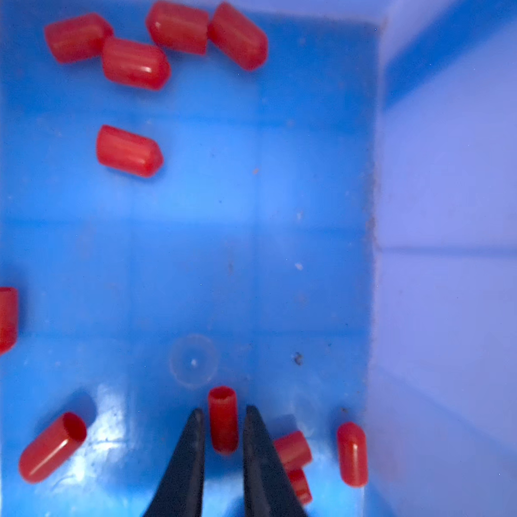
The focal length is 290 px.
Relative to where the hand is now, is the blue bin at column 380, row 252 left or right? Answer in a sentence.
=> To grasp the blue bin at column 380, row 252, the jaws have to slide right.
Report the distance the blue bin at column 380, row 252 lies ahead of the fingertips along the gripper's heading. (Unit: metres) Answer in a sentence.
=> Only counting the approach direction, the blue bin at column 380, row 252 is forward of the fingertip plane by 0.027 m.
